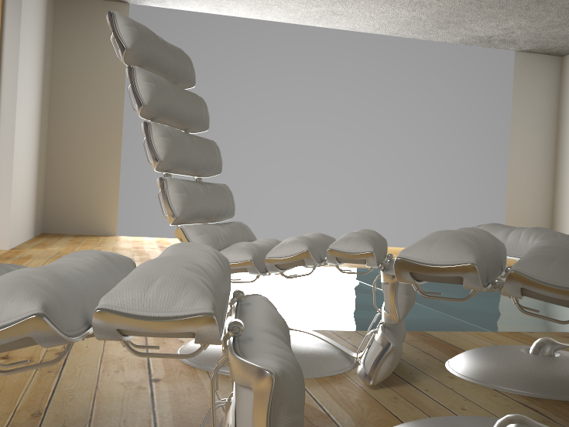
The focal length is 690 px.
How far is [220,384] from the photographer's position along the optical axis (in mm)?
1738

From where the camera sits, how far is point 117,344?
2134mm

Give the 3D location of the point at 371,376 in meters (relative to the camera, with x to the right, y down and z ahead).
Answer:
(0.22, 0.42, 1.75)

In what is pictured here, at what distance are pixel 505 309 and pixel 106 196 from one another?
4.93m

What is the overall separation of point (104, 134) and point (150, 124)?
18.3ft

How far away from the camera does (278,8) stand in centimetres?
704

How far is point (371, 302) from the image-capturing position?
131 inches

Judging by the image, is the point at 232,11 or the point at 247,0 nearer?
the point at 247,0

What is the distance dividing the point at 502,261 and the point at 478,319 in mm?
1683

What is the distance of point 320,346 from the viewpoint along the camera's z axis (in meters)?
2.02

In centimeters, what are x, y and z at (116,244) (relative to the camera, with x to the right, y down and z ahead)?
(-148, 28, 608)

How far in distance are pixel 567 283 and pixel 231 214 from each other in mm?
1516

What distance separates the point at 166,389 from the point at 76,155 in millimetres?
5878

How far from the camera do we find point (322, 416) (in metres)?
1.52

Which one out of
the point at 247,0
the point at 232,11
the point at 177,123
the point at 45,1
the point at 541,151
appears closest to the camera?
the point at 177,123

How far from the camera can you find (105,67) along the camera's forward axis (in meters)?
7.19

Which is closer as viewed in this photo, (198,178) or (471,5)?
(198,178)

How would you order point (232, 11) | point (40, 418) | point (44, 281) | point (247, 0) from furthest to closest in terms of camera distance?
1. point (232, 11)
2. point (247, 0)
3. point (40, 418)
4. point (44, 281)

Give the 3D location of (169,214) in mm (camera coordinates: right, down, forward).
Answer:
(-309, 3, 1861)

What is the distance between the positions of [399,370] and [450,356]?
30 cm

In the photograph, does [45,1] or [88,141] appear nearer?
[45,1]

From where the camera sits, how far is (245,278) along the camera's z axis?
13.4 ft

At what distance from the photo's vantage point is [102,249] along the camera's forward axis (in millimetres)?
5532
